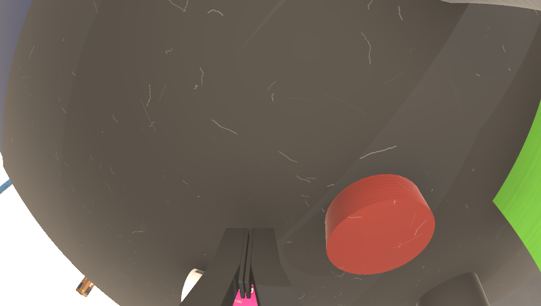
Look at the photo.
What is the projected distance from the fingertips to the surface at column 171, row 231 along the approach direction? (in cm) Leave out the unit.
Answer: 2.5
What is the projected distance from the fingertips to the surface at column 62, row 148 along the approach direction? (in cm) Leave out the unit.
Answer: 3.0
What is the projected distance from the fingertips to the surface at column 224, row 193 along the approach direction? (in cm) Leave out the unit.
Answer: 0.9
